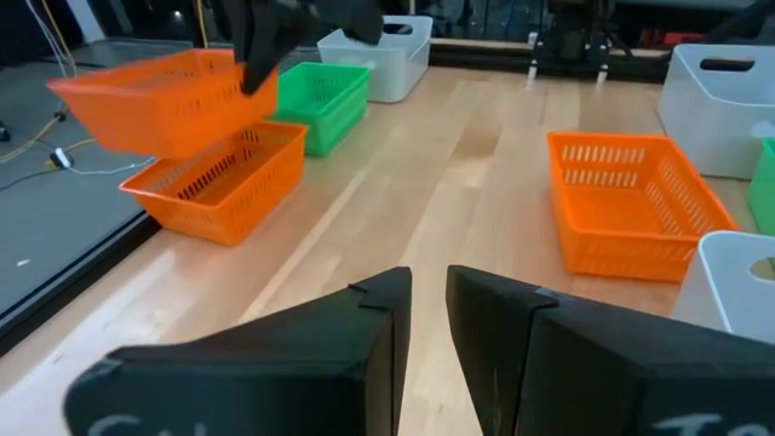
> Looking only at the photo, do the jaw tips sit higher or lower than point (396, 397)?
higher
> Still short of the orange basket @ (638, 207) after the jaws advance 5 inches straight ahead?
yes
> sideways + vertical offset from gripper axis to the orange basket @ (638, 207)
24.4 centimetres right, 6.8 centimetres down
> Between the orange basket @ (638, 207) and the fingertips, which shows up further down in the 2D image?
the fingertips
